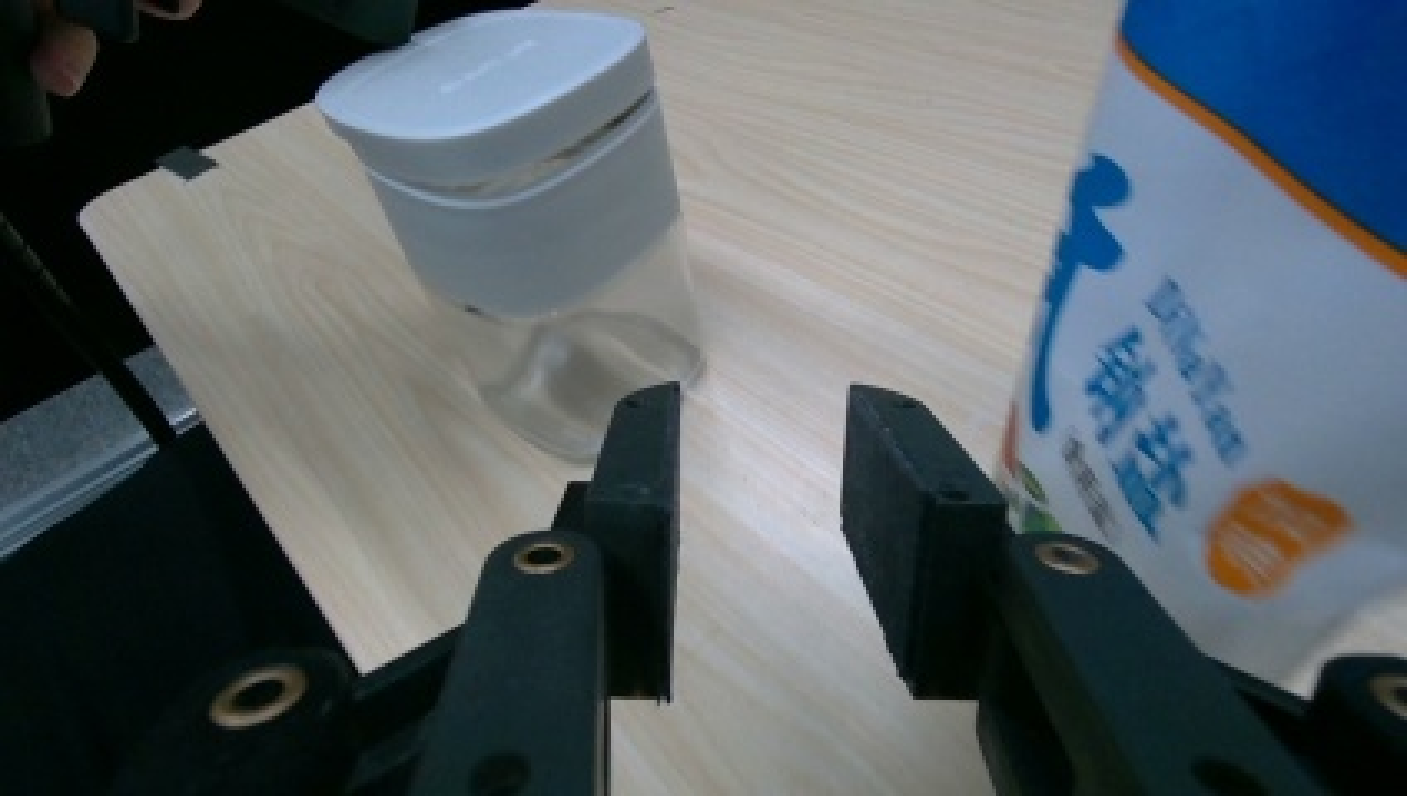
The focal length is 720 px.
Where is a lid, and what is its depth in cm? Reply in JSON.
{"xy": [466, 104], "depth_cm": 17.2}
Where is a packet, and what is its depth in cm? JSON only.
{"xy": [1202, 449], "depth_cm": 9.0}
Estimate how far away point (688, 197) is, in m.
0.346
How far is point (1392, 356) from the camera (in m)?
0.069
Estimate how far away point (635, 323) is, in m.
0.220
